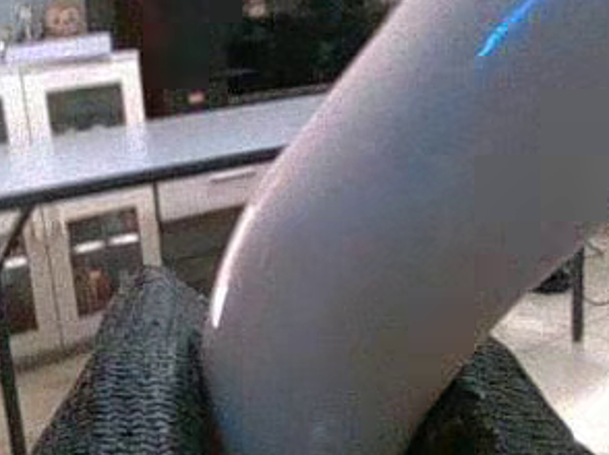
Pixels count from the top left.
<question>Tell me the distance from the viewpoint to the surface at (510, 238). (in cm)</question>
<answer>6.4</answer>
<question>Distance of the surface at (293, 377) from the lens (cm)?</question>
<answer>6.8</answer>
<question>the camera and the surface at (378, 327) more than 3 cm apart?</question>
<answer>Yes.</answer>
<question>the depth at the surface at (473, 234) (cm)?</question>
<answer>6.3</answer>
<question>Along the viewing direction, how far away is the surface at (394, 298) (cm)?</question>
<answer>6.4</answer>
<question>From the surface at (394, 298), how far is the surface at (340, 187) (cm)?</question>
<answer>0.9</answer>
